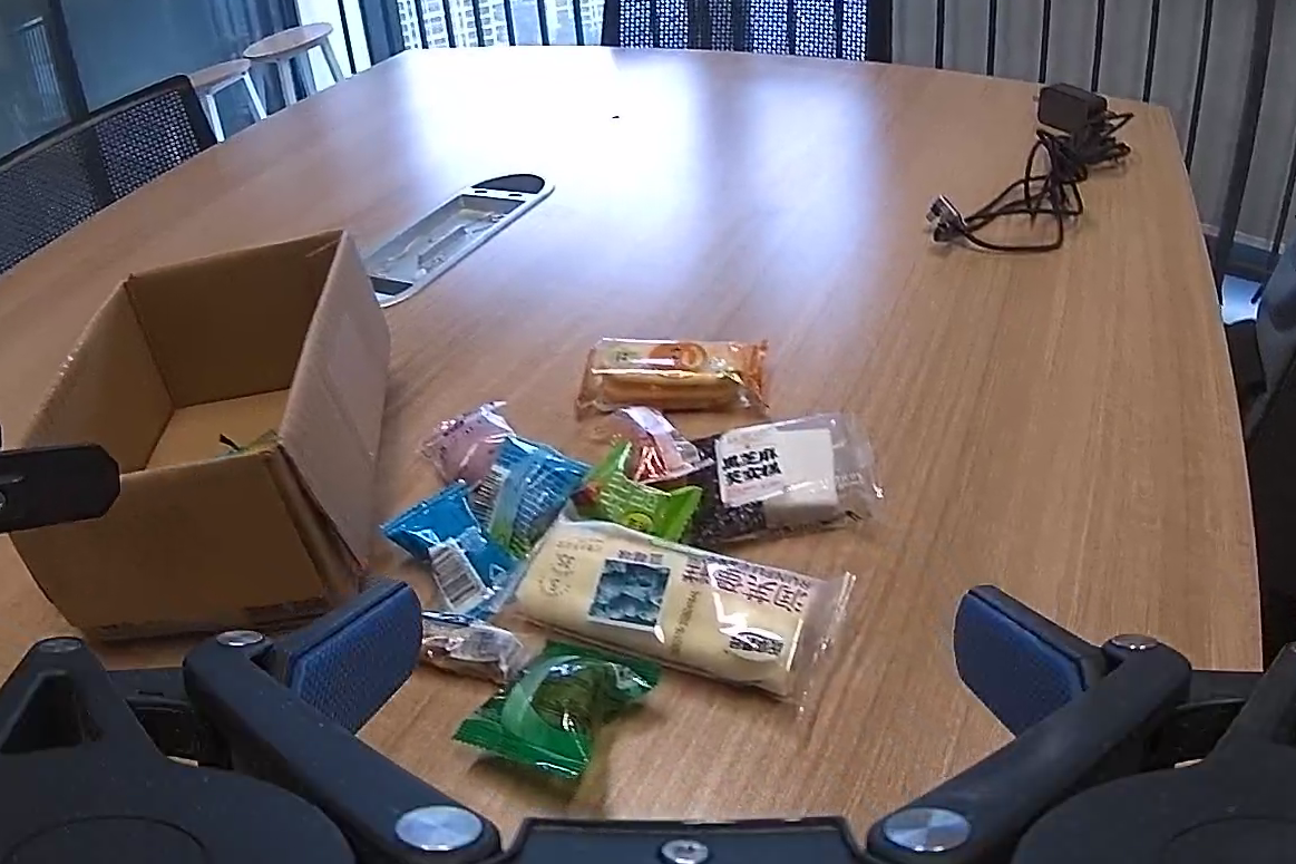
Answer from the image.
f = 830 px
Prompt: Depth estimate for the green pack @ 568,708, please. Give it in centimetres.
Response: 26.5cm

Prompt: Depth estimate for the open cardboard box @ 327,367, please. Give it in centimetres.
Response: 34.8cm

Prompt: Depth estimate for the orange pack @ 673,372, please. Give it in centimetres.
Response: 43.8cm

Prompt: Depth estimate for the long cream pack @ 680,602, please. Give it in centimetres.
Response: 30.8cm

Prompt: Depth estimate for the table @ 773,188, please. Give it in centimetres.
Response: 68.4cm

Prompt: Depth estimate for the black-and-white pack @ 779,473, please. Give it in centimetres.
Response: 37.0cm

